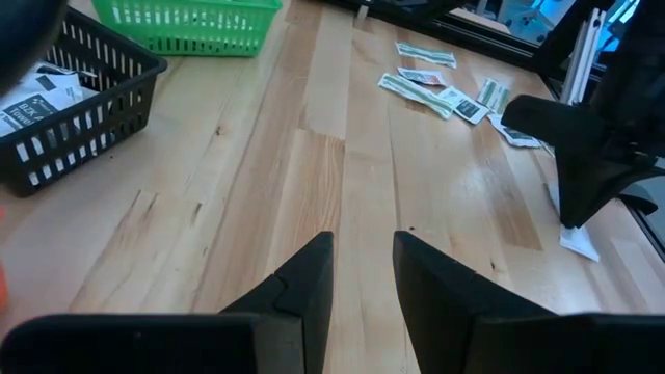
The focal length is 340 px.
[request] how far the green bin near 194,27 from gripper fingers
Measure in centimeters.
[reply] Roughly 27.7 cm.
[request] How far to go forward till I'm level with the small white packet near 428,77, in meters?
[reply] Roughly 0.354 m.
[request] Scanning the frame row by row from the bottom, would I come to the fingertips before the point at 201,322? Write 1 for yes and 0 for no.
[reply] 0.
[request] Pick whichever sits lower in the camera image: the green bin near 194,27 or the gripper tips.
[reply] The gripper tips.
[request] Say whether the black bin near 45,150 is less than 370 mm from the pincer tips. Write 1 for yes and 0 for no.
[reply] 1
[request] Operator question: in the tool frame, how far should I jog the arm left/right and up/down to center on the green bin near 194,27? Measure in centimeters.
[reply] Left: 13.3 cm / up: 8.9 cm.
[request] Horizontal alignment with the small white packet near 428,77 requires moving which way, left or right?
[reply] Right.
